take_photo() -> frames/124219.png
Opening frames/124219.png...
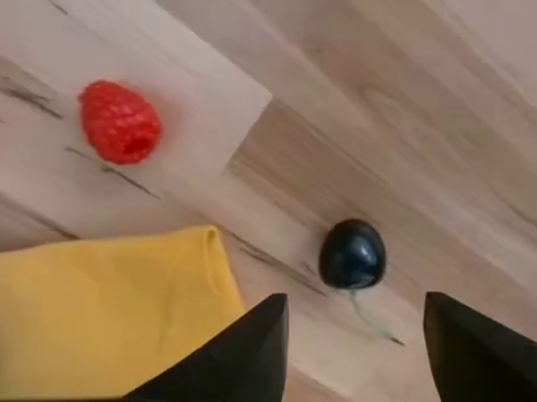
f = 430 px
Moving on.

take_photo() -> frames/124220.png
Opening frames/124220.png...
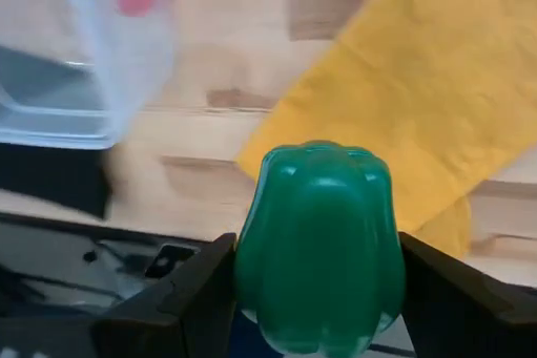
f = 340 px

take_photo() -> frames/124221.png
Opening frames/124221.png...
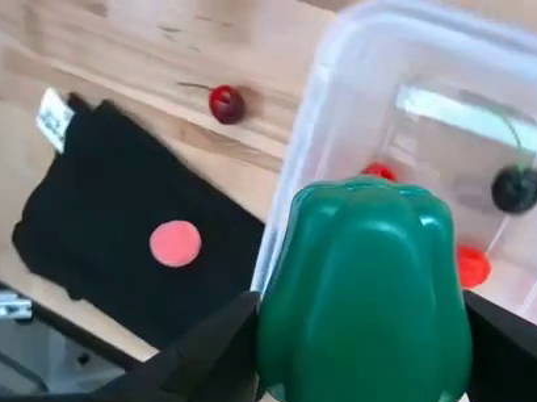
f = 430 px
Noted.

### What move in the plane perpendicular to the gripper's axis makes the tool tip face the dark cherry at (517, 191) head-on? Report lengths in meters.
Right by 0.085 metres, then up by 0.005 metres.

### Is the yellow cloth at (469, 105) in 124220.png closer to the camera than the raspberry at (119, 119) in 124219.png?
No.

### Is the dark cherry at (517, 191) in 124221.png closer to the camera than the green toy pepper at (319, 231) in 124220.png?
No.

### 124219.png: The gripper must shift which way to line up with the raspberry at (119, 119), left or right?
Left.

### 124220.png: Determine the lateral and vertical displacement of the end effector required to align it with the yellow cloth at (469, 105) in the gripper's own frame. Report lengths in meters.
Right by 0.090 metres, then up by 0.034 metres.

